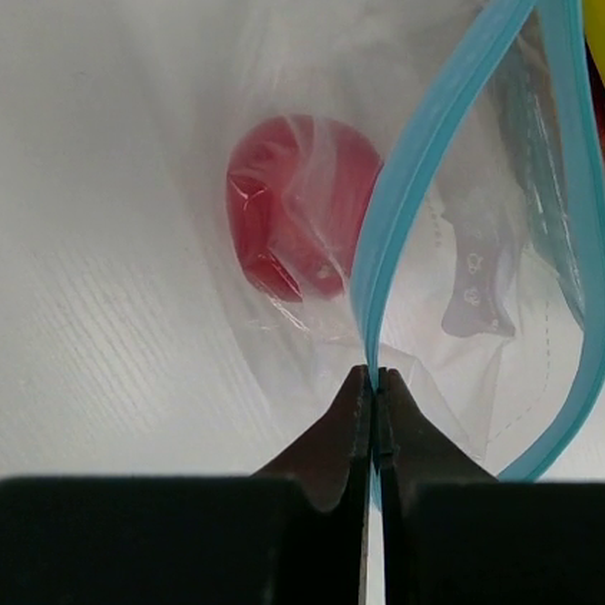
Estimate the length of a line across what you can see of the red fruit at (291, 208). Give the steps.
True span ≈ 8.8 cm
Edge pixels: (268, 292), (318, 118)
Apparent span = √((318 − 268)² + (292 − 118)²) = 181 px
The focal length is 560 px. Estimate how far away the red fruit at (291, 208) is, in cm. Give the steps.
Depth = focal length × true span / apparent span = 560 × 8.8 / 181 = 27.2 cm
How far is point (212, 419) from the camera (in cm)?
29.5
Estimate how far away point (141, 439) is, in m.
0.286
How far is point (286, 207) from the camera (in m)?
0.250
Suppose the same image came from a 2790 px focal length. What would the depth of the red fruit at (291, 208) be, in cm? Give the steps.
Depth = focal length × true span / apparent span = 2790 × 8.8 / 181 = 135.6 cm
